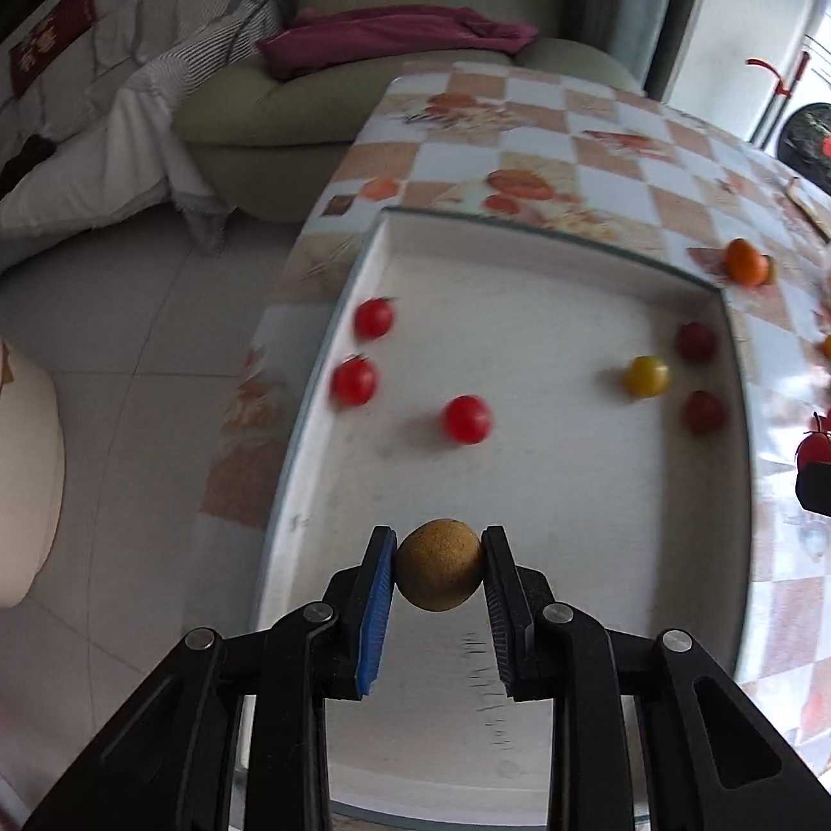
Looking from the bottom of the picture upward, is the red cherry tomato at (x=465, y=417) seen later than the brown fruit at (x=440, y=564)?
yes
Would the brown fruit at (x=440, y=564) take up less of the picture if it were relocated to the red cherry tomato at (x=465, y=417)'s position?
yes
If you crop this photo a little at a time from the top edge, which of the brown fruit at (x=440, y=564) or the red cherry tomato at (x=465, y=417) gets cut off first?
the red cherry tomato
If a fog effect that thickens with distance were added to this image, which of the red cherry tomato at (x=465, y=417) or the brown fruit at (x=440, y=564) would look more washed out?
the red cherry tomato
